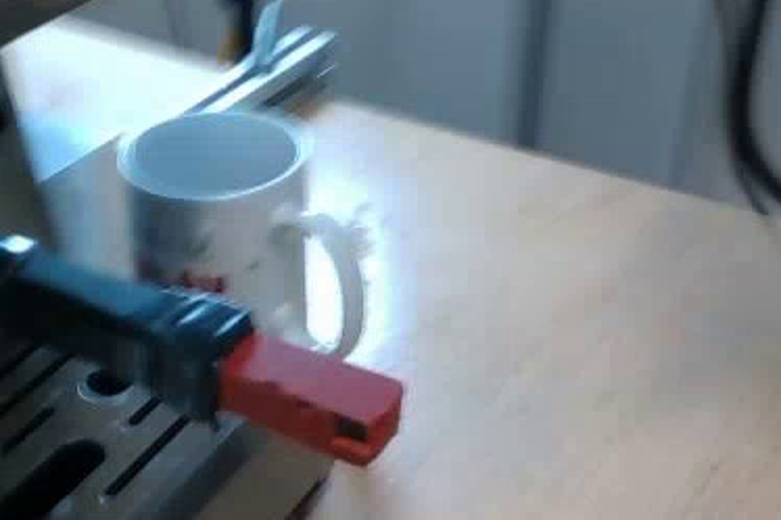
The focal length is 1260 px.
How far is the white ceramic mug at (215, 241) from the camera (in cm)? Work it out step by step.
Actual size ~ 9.4 cm
Opposite edges: (132, 254), (340, 224)
Apparent size = sqrt((340 - 132)**2 + (254 - 224)**2) = 210 px
Depth = focal length * actual size / apparent size = 1260 * 9.4 / 210 = 56.4 cm
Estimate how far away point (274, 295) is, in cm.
55.2
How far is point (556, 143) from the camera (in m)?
1.509
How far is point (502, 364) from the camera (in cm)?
57.5
